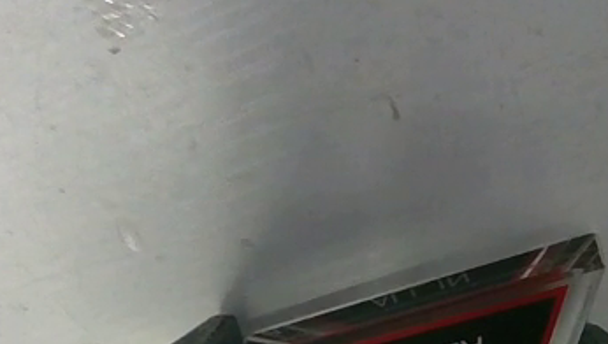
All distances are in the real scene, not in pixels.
The Euclidean distance from pixel (549, 260) to pixel (557, 74) measures 3.5 centimetres.
As far as I can tell, pixel (176, 74) is 12.4 centimetres from the camera.
The distance separating pixel (438, 288) and pixel (410, 7) is roughly 5.1 centimetres.
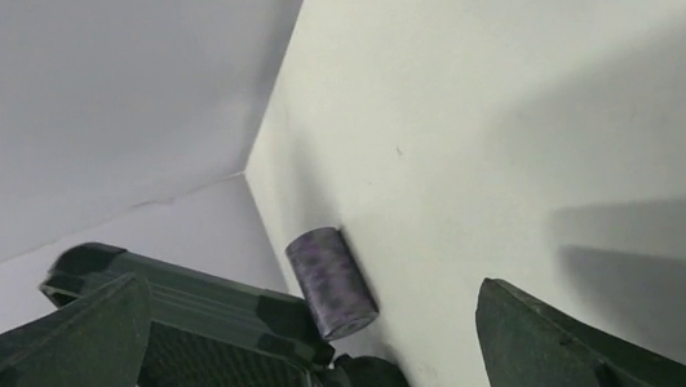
The Euclidean distance from pixel (677, 332) to pixel (593, 302) measures 2.5 centimetres.
As far as I can tell, pixel (677, 332) is 11.7 centimetres from the camera.
The distance separating pixel (557, 262) and pixel (178, 76) is roughly 29.3 centimetres.
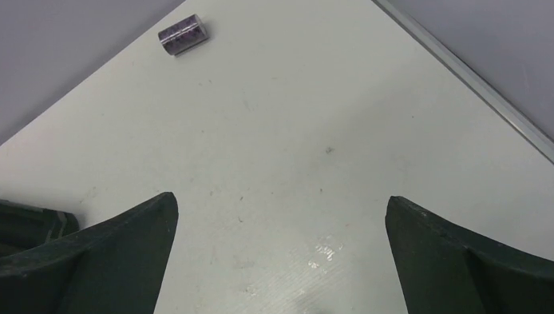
The Euclidean distance from pixel (256, 88) to pixel (148, 83) measures 19.2 centimetres.
As far as I can tell, pixel (222, 169) is 48.3 centimetres from the camera.
The distance separating pixel (502, 64) and pixel (284, 21) is roughly 30.3 centimetres.
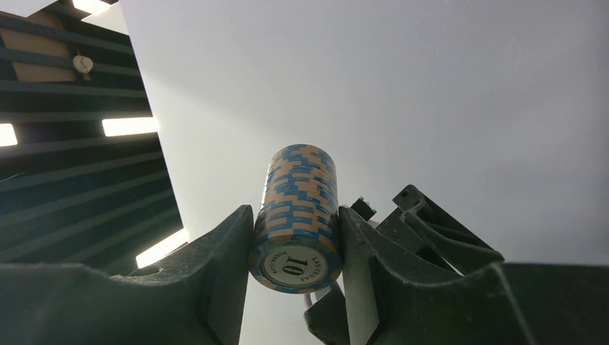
The Euclidean distance from pixel (276, 150) to pixel (349, 242) measures 59.0 centimetres.
As far as I can tell, pixel (77, 190) is 171.4 centimetres from the camera.
The distance separating pixel (249, 300) and pixel (338, 234) is roughly 72.6 centimetres.
